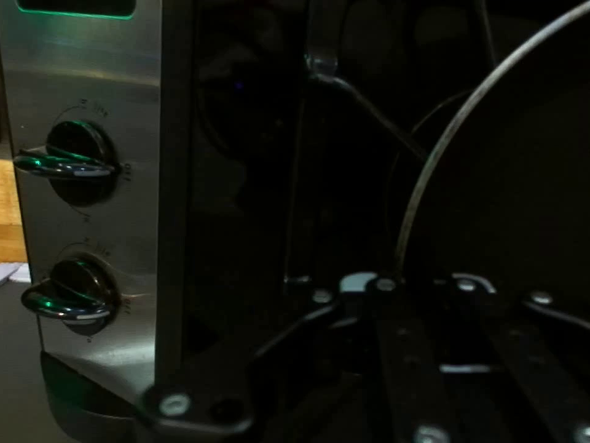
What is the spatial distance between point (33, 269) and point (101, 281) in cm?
6.4

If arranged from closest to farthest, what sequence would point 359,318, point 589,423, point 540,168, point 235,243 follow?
point 589,423 < point 359,318 < point 540,168 < point 235,243

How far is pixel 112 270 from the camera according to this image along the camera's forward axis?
259 millimetres

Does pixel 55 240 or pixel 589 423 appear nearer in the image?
pixel 589 423

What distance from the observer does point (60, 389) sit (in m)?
0.28

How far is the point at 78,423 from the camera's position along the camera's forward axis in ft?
0.91

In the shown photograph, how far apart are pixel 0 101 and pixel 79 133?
4.62 inches

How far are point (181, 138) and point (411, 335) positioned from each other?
16.3 centimetres

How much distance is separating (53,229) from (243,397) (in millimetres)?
228

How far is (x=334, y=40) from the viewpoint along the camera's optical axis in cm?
19.5

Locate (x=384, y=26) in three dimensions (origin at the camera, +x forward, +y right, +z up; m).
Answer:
(0.213, 0.043, 0.092)

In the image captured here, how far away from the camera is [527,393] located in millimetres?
77

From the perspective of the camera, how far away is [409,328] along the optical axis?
0.10m

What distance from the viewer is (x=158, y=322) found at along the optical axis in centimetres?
25.1

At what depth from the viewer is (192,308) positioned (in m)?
0.25

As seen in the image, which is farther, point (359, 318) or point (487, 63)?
point (487, 63)

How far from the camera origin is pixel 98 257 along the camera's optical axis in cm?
26.1

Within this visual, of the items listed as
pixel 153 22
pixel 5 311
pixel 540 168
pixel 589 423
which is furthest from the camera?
pixel 5 311

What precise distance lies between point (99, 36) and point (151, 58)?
0.03 meters

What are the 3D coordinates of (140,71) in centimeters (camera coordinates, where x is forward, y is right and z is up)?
(22.1, -7.4, 7.2)

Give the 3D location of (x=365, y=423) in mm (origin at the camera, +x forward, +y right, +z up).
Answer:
(81, 13, -37)

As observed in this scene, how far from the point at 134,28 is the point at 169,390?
0.609 ft

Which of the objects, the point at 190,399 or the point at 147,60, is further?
the point at 147,60
